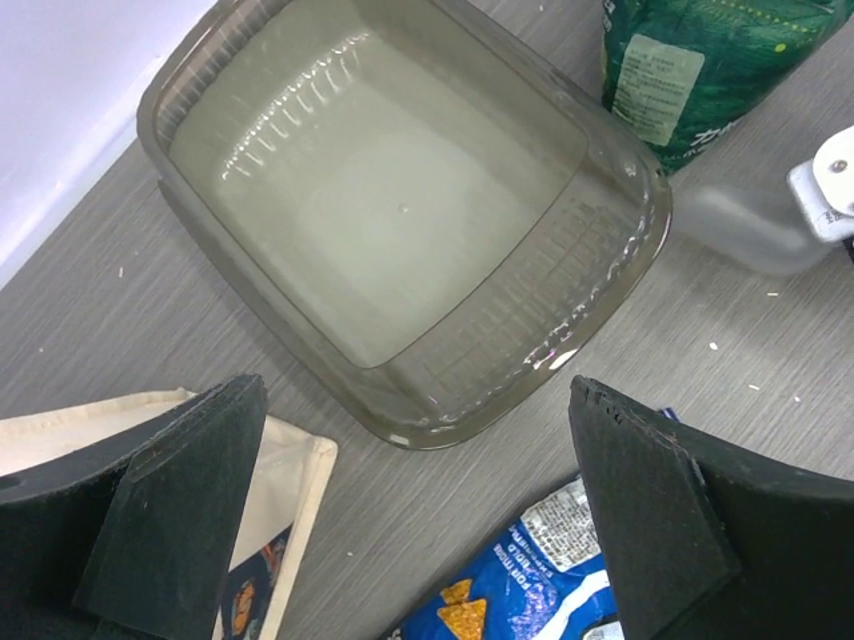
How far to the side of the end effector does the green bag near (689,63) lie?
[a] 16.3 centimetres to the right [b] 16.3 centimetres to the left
a
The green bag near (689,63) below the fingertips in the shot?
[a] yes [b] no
b
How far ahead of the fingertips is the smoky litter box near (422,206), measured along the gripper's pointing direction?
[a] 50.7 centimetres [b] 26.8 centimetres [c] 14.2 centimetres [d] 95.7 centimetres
b
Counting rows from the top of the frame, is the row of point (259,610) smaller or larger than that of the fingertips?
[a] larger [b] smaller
a
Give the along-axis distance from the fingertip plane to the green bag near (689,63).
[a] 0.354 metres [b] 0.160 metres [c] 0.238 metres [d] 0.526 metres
c
